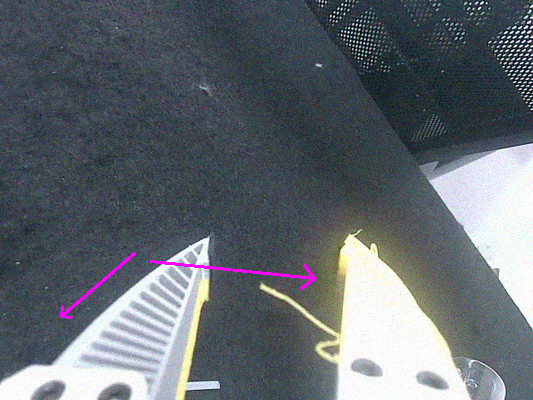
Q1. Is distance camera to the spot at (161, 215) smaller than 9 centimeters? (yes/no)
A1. no

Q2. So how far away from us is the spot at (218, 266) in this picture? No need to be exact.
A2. 21 centimeters

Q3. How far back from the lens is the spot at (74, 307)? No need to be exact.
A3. 16 centimeters

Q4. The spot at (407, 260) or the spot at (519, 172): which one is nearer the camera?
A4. the spot at (407, 260)

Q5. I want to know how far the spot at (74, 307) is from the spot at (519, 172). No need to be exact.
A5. 187 centimeters

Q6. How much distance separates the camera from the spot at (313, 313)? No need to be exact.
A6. 24 centimeters

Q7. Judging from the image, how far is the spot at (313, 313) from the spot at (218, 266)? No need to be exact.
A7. 7 centimeters

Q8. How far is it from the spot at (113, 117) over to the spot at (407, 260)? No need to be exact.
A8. 25 centimeters

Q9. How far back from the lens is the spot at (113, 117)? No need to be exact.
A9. 21 centimeters

